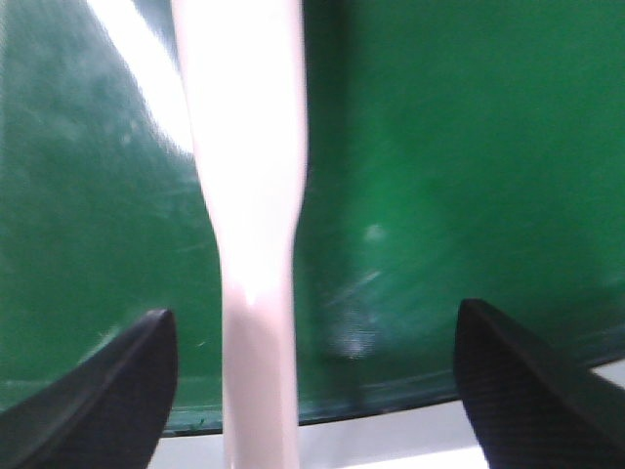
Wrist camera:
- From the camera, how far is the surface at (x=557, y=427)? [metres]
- 0.075 m from the camera.
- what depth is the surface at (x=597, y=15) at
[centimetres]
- It's 20.4 cm away.
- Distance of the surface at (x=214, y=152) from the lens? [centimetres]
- Approximately 15.7 cm.
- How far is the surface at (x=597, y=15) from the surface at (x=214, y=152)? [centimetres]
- Looks like 17.1 cm.
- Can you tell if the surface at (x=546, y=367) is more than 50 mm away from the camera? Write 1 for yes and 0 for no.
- 1
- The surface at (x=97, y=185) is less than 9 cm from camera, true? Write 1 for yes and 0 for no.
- 0
